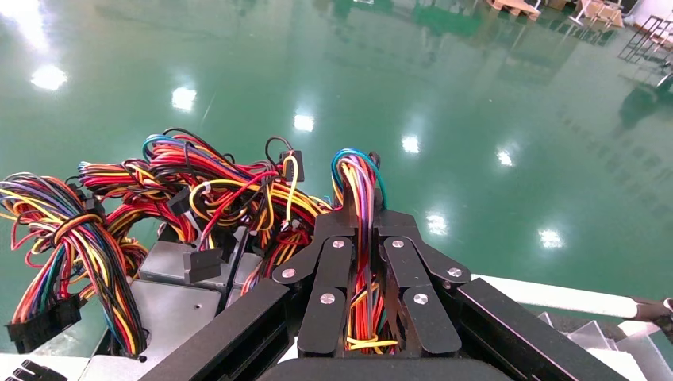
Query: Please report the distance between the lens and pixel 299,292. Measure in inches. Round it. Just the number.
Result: 4
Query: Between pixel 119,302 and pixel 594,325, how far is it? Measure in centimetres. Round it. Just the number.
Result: 52
